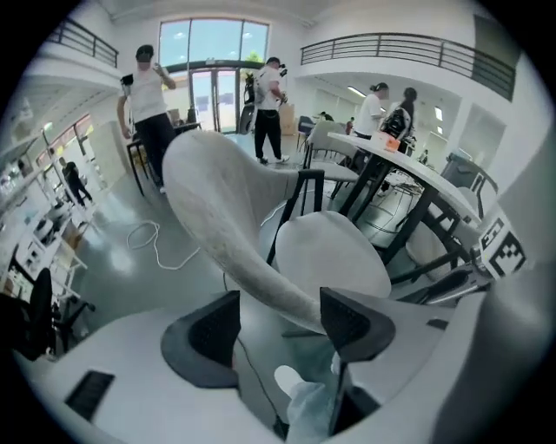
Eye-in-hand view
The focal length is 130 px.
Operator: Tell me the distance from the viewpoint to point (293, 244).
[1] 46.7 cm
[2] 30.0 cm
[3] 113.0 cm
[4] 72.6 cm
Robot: 1
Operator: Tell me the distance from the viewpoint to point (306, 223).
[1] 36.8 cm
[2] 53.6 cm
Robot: 2
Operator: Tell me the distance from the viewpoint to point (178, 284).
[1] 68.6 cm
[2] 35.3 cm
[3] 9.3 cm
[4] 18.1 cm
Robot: 1
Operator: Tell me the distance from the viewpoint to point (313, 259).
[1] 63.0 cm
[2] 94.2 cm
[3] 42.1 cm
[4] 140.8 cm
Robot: 3
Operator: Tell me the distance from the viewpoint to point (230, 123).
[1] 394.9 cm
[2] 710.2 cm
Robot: 1
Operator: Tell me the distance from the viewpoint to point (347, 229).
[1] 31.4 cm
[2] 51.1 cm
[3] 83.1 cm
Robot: 2
